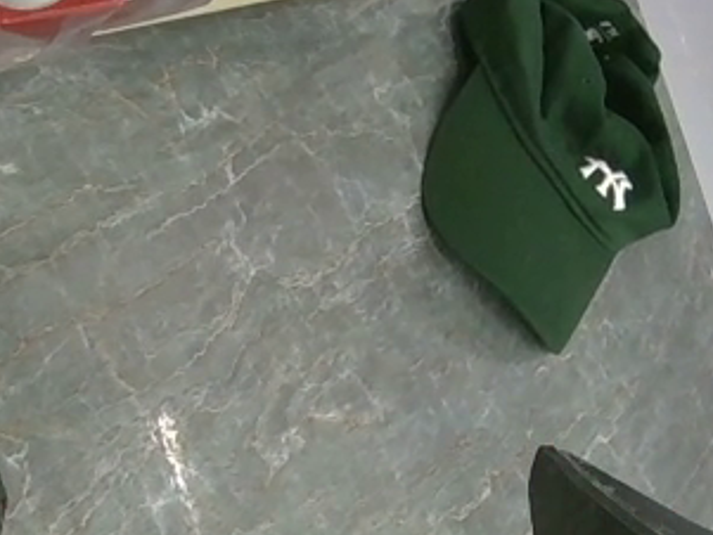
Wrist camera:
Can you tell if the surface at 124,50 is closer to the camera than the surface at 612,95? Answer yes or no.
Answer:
yes
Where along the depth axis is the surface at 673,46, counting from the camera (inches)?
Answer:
~31.4 inches
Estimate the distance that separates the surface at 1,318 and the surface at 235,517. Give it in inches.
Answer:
~5.0 inches
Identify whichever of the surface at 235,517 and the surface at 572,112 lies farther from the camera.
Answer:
the surface at 572,112
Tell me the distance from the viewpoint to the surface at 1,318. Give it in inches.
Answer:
~13.3 inches
